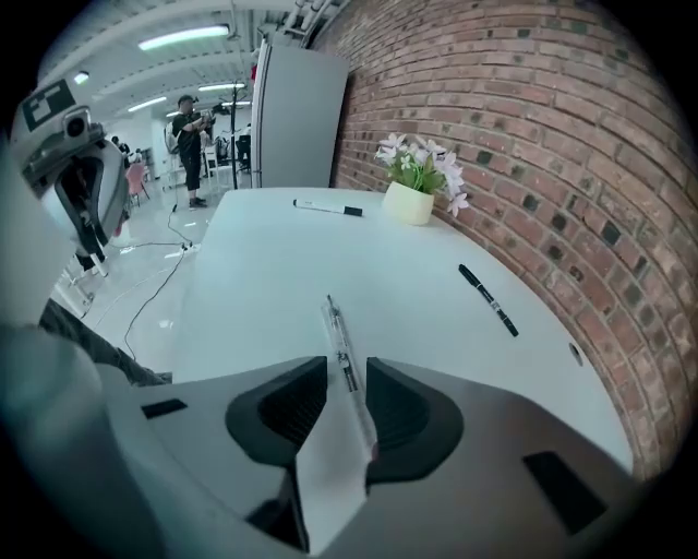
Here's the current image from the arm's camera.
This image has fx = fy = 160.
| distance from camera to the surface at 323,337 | 5.4 in |
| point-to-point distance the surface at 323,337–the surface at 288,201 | 13.4 in |
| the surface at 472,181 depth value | 15.4 in |
